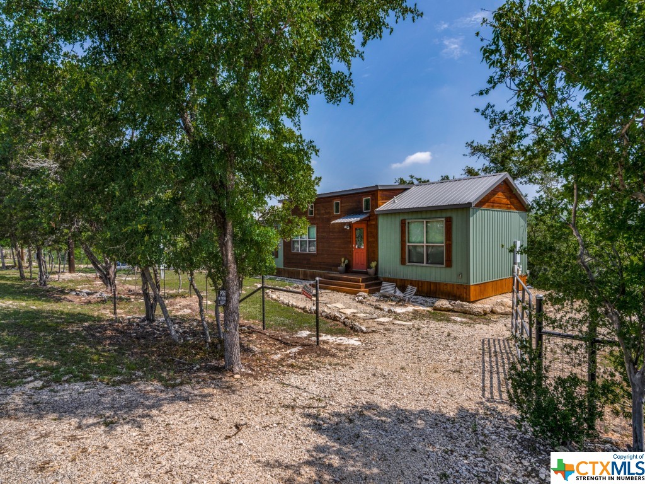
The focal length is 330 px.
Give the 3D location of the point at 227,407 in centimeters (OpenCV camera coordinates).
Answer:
(-117, 204, 405)

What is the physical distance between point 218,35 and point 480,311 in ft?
30.9

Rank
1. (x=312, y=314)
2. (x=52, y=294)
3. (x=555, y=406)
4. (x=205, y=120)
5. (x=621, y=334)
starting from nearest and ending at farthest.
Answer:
(x=621, y=334) < (x=555, y=406) < (x=205, y=120) < (x=312, y=314) < (x=52, y=294)

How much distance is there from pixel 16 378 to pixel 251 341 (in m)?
3.62

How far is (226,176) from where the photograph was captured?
4.82 meters

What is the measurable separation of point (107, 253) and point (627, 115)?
5933 mm

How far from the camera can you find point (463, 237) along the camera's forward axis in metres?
10.7

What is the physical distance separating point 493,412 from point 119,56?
723cm

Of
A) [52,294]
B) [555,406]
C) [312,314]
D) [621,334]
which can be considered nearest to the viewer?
[621,334]

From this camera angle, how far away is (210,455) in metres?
3.03

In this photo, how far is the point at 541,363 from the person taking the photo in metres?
3.45

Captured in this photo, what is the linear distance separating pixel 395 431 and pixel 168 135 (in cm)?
556

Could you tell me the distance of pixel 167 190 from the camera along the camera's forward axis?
4805 millimetres

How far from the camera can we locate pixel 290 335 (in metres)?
7.48

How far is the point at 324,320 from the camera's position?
888cm

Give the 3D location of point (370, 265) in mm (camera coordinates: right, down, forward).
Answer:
(2013, 1000, 13898)

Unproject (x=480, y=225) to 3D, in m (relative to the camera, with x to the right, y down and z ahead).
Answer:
(5.31, -0.54, 11.01)

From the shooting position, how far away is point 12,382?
14.9 feet

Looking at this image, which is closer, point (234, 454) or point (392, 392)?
point (234, 454)

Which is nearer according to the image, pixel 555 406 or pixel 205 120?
pixel 555 406

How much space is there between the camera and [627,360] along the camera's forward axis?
2781mm

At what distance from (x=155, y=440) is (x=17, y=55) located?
521 cm
